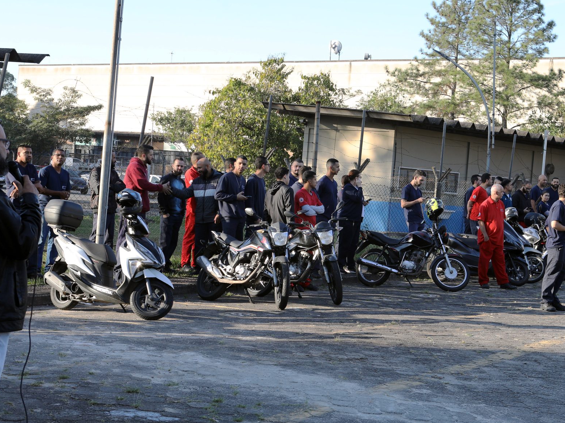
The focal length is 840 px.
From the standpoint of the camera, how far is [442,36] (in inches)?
2190

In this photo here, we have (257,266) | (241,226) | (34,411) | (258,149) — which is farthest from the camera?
(258,149)

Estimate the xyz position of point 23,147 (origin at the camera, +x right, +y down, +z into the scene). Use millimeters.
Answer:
(-3218, -792, 10749)

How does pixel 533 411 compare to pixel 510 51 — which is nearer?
pixel 533 411

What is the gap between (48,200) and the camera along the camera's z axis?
11.7 meters

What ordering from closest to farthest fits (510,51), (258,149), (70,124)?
(258,149), (510,51), (70,124)

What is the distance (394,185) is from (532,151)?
7.33 m

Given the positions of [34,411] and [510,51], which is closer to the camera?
[34,411]

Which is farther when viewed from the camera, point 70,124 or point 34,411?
point 70,124

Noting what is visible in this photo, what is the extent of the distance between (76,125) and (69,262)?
56.1m

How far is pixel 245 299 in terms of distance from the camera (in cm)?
1182

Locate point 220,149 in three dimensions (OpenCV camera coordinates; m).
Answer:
(-2.94, -2.98, 40.34)

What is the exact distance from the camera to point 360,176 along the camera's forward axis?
1120 inches

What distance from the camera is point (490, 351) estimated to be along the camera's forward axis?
8.54 m

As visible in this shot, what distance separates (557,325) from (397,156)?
19.2 meters

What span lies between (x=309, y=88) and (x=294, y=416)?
4223cm

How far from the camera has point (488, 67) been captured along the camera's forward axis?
5244 centimetres

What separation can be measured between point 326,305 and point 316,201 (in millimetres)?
2262

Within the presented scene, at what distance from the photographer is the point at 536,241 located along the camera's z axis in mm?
16105

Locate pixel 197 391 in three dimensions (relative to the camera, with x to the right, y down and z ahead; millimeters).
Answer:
(-637, 1362, 6367)

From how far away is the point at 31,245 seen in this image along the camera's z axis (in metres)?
4.06

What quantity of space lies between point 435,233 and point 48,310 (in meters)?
6.89

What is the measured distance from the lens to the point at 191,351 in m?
7.87
